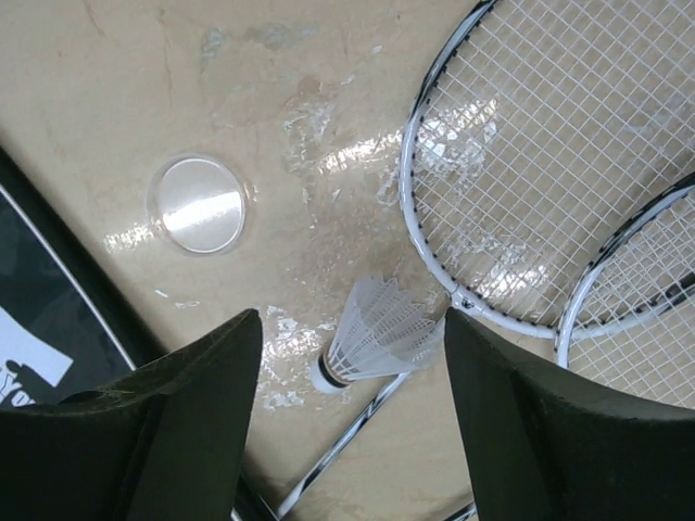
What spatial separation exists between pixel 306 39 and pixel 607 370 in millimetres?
268

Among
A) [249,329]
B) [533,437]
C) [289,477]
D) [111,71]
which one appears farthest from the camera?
[289,477]

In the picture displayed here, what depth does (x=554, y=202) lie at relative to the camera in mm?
245

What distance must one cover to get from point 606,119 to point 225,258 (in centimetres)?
23.9

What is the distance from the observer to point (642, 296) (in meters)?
0.249

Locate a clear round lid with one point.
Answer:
(197, 204)

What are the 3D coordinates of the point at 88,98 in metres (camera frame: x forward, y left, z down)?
(0.263, 0.167, -0.105)

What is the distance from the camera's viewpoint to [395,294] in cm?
26.5

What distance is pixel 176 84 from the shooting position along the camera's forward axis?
25.5cm

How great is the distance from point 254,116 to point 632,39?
0.694 ft

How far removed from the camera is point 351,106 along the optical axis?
0.812ft

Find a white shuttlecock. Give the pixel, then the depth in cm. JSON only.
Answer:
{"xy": [375, 342], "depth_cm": 23.9}

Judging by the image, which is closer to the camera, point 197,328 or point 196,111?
point 196,111

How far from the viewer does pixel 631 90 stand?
0.750ft

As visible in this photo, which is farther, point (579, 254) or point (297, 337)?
point (297, 337)

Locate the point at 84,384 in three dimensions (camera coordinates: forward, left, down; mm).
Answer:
(288, 185, 80)

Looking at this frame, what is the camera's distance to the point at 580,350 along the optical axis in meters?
0.258

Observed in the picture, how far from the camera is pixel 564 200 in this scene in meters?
0.244

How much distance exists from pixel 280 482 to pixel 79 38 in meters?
0.320
